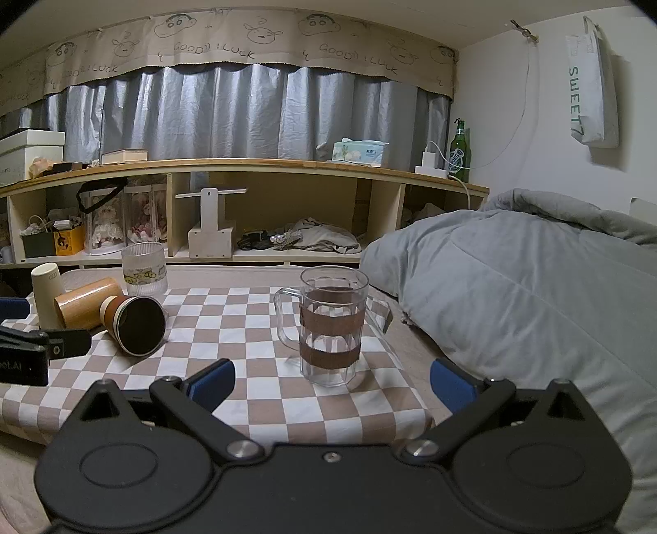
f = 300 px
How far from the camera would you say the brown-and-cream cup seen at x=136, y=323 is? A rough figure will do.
The distance from the camera to the brown-and-cream cup seen at x=136, y=323 comes out to 345 mm.
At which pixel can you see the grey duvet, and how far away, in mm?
x=534, y=287, 423 mm
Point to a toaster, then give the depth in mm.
I can't spot any toaster.
